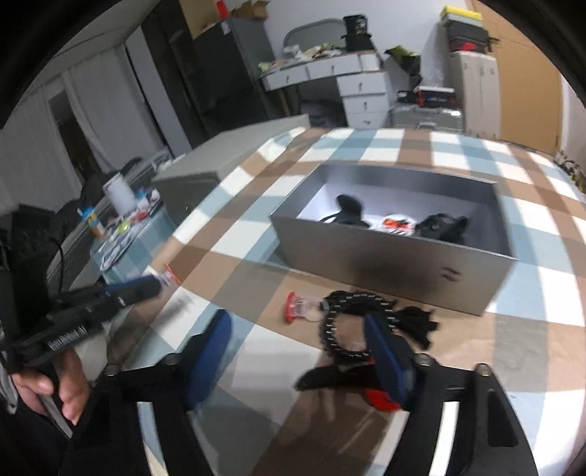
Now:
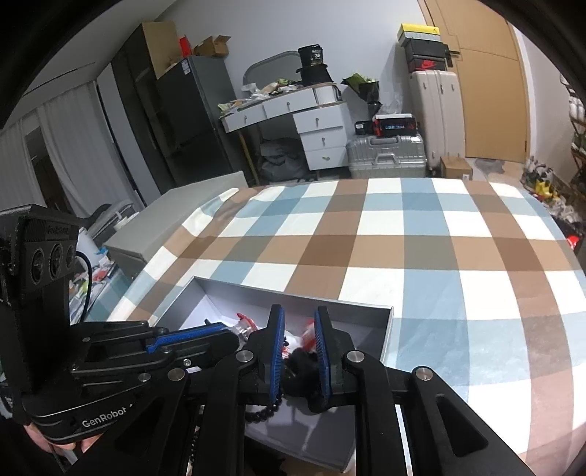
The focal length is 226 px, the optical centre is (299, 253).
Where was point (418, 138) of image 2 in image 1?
[459, 113]
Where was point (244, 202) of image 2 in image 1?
[315, 138]
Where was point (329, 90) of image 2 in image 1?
[373, 58]
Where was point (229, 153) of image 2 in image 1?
[268, 111]
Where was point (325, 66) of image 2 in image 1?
[368, 36]
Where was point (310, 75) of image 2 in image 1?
[354, 42]
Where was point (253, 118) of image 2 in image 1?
[296, 78]
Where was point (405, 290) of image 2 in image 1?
hidden
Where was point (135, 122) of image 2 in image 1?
[168, 81]
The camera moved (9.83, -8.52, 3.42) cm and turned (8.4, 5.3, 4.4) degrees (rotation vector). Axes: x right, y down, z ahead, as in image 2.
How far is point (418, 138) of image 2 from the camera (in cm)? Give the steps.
In image 1: (459, 113)
Lens distortion: too large to triangulate
Depth ~ 102.1 cm
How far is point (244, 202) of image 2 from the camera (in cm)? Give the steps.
In image 1: (315, 138)
Lens distortion: too large to triangulate
Depth ~ 48.9 cm
